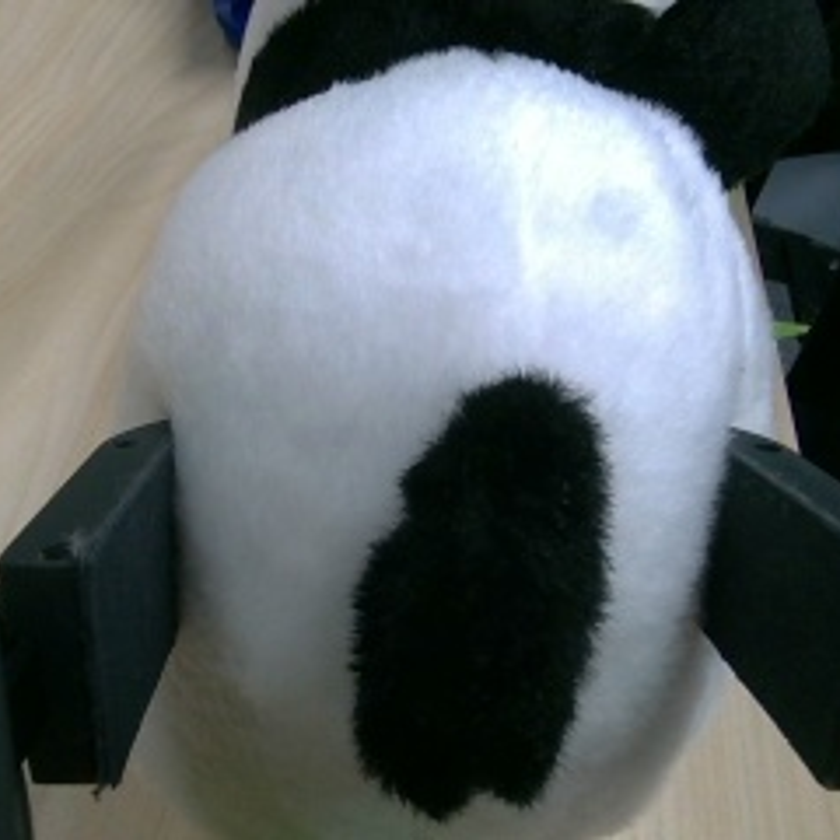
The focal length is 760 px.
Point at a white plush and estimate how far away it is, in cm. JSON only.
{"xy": [456, 229], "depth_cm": 7.7}
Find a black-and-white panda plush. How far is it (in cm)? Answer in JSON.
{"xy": [453, 355], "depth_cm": 7.4}
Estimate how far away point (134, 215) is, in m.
0.27
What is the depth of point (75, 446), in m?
0.21
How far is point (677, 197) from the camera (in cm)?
8.3
